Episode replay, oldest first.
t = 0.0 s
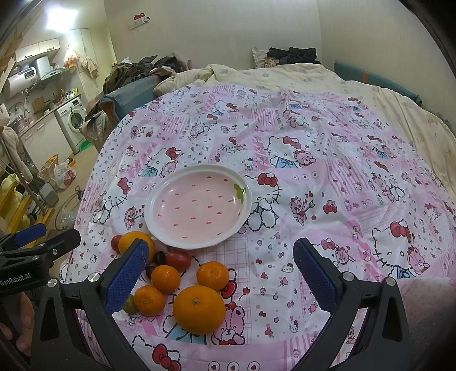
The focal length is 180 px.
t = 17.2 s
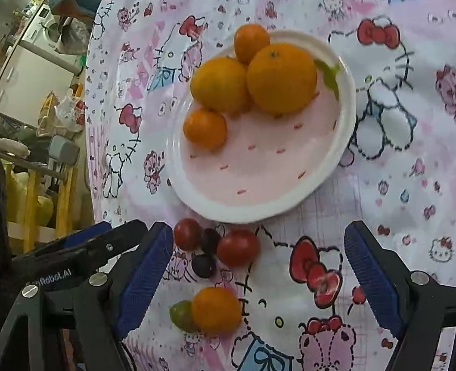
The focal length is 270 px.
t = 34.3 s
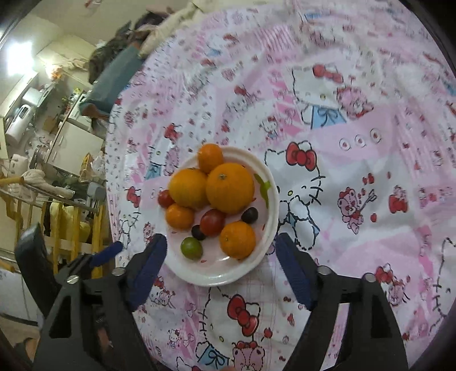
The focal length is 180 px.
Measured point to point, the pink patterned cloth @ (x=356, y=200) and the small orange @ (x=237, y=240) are 14.2 centimeters apart.
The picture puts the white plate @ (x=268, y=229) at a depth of 18.7 centimeters.
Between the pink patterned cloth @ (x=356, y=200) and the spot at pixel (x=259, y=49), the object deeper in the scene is the spot at pixel (x=259, y=49).
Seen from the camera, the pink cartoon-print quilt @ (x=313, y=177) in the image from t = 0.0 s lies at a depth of 32.3 centimeters.
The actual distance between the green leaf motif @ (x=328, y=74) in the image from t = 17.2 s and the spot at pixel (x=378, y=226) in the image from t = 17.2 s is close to 13.4 centimeters.
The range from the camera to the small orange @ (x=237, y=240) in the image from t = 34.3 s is 18.8 centimeters.
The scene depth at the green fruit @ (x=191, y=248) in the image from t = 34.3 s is 23.0 centimeters.
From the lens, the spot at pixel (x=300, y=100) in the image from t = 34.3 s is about 21.6 centimeters away.
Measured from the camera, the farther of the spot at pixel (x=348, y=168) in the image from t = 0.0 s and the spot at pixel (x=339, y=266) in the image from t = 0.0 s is the spot at pixel (x=348, y=168) in the image from t = 0.0 s.
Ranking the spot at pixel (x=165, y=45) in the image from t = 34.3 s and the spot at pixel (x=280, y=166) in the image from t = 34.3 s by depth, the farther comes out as the spot at pixel (x=165, y=45) in the image from t = 34.3 s.
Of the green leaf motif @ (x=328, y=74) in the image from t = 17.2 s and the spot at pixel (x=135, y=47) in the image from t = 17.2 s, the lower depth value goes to the green leaf motif @ (x=328, y=74) in the image from t = 17.2 s.
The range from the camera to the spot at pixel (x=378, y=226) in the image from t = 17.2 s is 16.0 centimeters.
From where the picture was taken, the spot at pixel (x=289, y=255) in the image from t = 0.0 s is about 23.0 centimeters away.
